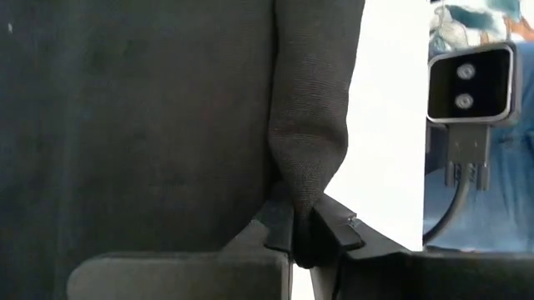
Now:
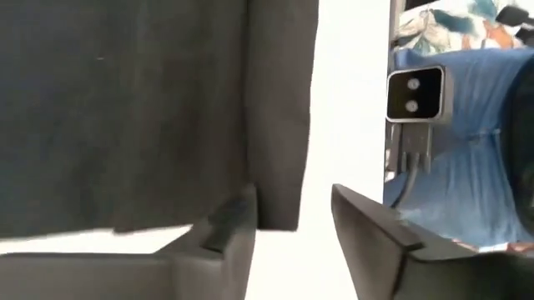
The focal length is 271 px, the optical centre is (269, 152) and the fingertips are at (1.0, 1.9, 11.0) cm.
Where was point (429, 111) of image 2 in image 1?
[488, 108]
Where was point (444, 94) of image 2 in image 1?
[514, 84]
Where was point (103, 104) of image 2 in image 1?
out of view
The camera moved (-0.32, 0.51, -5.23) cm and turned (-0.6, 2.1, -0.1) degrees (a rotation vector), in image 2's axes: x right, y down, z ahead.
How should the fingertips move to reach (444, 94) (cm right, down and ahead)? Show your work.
Match in image 1: (514, 84)
Lens distortion: small
Corrected for the turn = (514, 84) rotated by (0.6, -2.1, 0.1) degrees = (497, 84)
Disparity in x = 497 − 444 = 53 px
Pixels from centre = 497 − 269 = 228 px
Depth = (focal length × move right − pixels from centre × move ahead) / disparity = (271 × (-0.32) − 228 × (-5.23)) / 53 = (-86.72 − (-1192.44)) / 53 = 1105.72 / 53 = 20.9 cm
Right of the camera ≈ 13.7 cm
Down from the camera ≈ -4.5 cm
Offset = (right, down, depth) − fingertips = (13.7, -4.5, 20.9) − (1.0, 1.9, 11.0) = (12.7, -6.4, 9.9) cm
If I closed now, would that point be between the fingertips? no
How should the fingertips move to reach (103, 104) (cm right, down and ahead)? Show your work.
Match in image 1: out of view, so can't triangulate
Depth by eye ≈ 11.0 cm
Right of the camera = (x − centre x) × depth / focal length = (103 − 269) × 11.0 / 271 = -6.7 cm
Down from the camera = (y − centre y) × depth / focal length = (104 − 152) × 11.0 / 271 = -1.9 cm
Offset = (right, down, depth) − fingertips = (-6.7, -1.9, 11.0) − (1.0, 1.9, 11.0) = (-7.7, -3.8, 0.0) cm
If I closed now, would that point be between the fingertips? no
